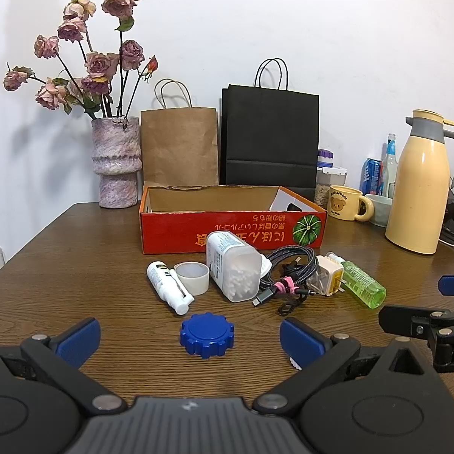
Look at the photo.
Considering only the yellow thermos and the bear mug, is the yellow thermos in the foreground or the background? the foreground
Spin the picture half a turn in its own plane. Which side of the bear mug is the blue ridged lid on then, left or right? right
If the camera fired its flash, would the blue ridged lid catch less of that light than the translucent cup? no
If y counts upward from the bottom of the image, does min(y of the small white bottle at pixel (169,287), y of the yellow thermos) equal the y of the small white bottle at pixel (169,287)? yes
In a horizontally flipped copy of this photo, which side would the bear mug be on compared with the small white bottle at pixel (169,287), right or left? left
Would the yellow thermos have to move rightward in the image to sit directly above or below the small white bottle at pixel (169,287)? no
